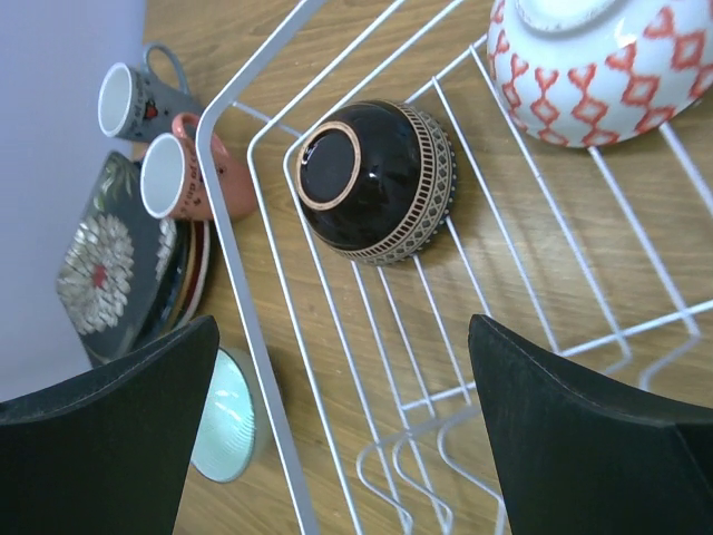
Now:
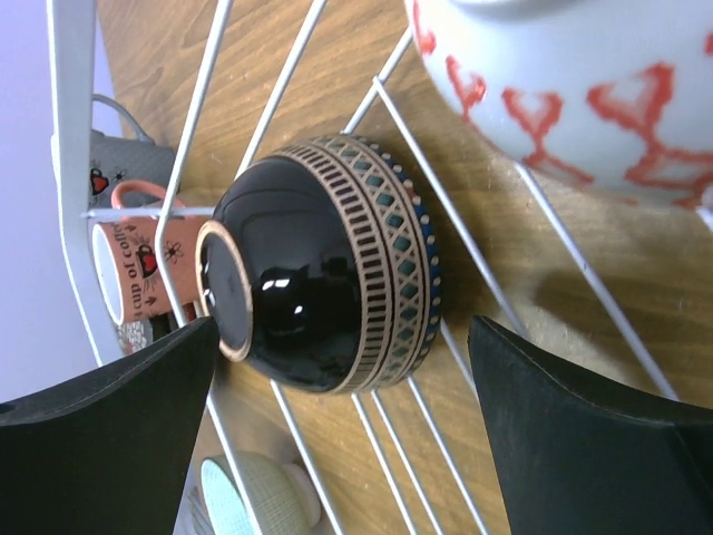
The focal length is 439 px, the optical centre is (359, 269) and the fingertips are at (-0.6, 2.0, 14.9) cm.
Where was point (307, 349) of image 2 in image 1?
[360, 217]
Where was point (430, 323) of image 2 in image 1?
[439, 223]
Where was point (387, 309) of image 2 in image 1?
[425, 203]
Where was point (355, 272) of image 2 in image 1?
[418, 177]
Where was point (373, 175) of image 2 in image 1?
[434, 131]
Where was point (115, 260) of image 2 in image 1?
[184, 160]
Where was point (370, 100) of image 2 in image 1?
[426, 89]
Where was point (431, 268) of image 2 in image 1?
[450, 191]
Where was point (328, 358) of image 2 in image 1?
[366, 227]
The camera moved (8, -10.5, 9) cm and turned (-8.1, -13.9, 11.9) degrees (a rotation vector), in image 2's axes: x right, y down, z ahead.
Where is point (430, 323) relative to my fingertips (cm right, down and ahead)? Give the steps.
In image 1: (439, 223)
Lens distortion: small
Without the rotation = (439, 223) rotated by (8.1, 13.9, -11.9) degrees = (540, 124)
Shift in y = 124 - 323 = -199 px
Pixels from centre = 124 - 269 = -145 px
Depth = (focal length · move down - pixels from centre · move ahead) / shift = (439 · (-10.5) - (-145) · 9) / (-199) = (-4609.5 - (-1305)) / (-199) = -3304.5 / (-199) = 16.6 cm
Right of the camera = (x - centre x) · depth / focal length = (430 - 359) · 16.6 / 439 = 2.7 cm
Down from the camera = (y - centre y) · depth / focal length = (323 - 269) · 16.6 / 439 = 2.0 cm
Offset = (right, down, depth) - fingertips = (2.7, 2.0, 16.6) - (-0.6, 2.0, 14.9) = (3.3, 0.0, 1.7) cm
If I closed now, would that point be between the fingertips? maybe
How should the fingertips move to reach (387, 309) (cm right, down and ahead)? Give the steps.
In image 1: (425, 203)
Lens distortion: small
Without the rotation = (425, 203) rotated by (8.1, 13.9, -11.9) degrees = (520, 106)
Shift in y = 106 - 309 = -203 px
Pixels from centre = 106 - 269 = -163 px
Depth = (focal length · move down - pixels from centre · move ahead) / shift = (439 · (-10.5) - (-163) · 9) / (-203) = (-4609.5 - (-1467)) / (-203) = -3142.5 / (-203) = 15.5 cm
Right of the camera = (x - centre x) · depth / focal length = (387 - 359) · 15.5 / 439 = 1.0 cm
Down from the camera = (y - centre y) · depth / focal length = (309 - 269) · 15.5 / 439 = 1.4 cm
Offset = (right, down, depth) - fingertips = (1.0, 1.4, 15.5) - (-0.6, 2.0, 14.9) = (1.6, -0.6, 0.6) cm
If I closed now, would that point be between the fingertips? maybe
